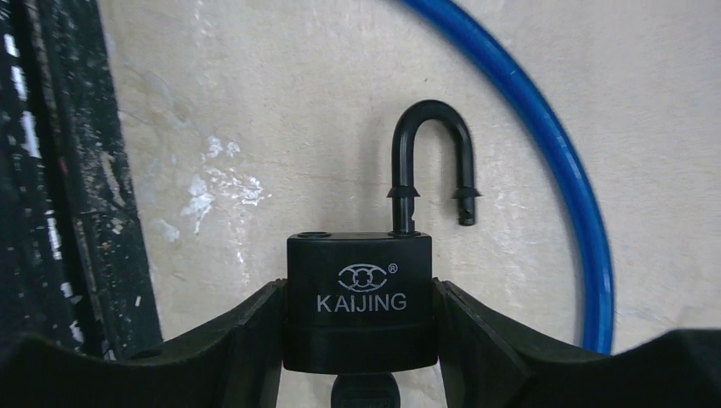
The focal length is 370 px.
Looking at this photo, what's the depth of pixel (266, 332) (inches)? 4.7in
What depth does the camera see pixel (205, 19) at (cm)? 15.6cm
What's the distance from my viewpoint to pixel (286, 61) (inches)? 6.3in
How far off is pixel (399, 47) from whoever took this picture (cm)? 16.0cm
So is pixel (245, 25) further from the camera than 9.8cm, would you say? yes
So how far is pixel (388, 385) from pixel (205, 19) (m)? 0.167m
